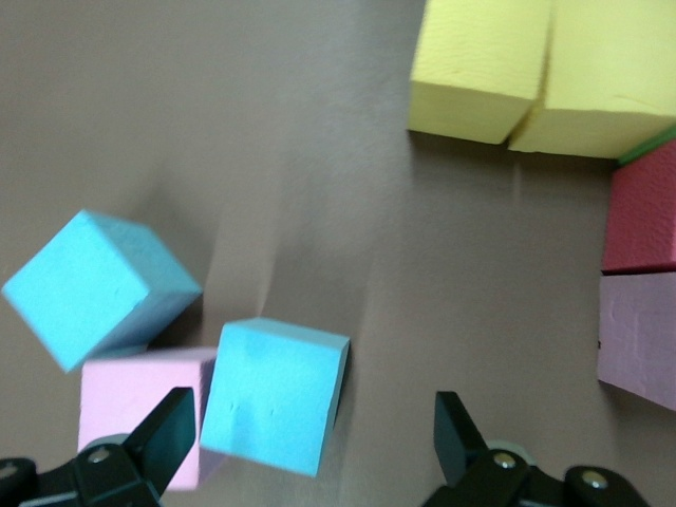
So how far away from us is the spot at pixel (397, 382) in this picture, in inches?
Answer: 9.7 inches
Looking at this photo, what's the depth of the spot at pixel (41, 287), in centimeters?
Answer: 20.9 centimeters
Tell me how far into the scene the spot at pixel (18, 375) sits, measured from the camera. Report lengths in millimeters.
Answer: 273 millimeters
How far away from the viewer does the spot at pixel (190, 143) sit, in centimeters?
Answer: 27.5 centimeters
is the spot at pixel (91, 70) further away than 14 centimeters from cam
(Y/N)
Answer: Y
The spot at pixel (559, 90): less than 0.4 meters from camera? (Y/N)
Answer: Y
